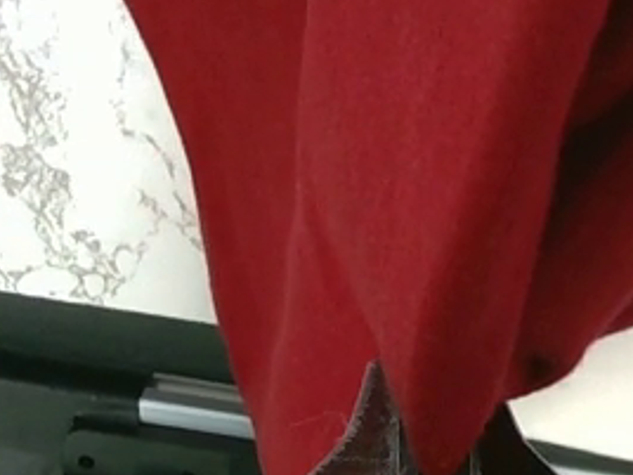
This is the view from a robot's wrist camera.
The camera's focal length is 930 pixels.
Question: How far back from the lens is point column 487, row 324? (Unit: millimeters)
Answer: 103

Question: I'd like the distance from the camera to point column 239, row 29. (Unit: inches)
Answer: 10.8

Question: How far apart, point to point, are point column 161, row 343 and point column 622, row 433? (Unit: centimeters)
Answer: 17.5

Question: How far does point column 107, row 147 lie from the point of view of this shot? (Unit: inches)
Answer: 13.0

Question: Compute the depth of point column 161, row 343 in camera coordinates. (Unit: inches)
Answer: 14.3

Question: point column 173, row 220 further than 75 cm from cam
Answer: no

